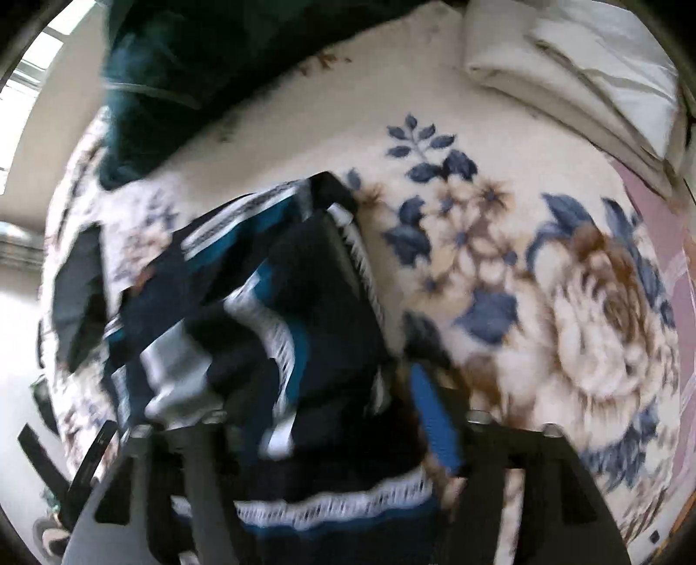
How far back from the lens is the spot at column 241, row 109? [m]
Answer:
0.275 meters
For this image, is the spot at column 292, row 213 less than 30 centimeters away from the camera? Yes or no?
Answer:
yes
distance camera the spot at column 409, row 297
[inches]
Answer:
8.1 inches
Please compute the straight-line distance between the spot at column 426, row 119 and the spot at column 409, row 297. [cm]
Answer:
17.6 centimeters
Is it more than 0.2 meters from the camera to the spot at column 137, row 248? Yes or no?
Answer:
yes
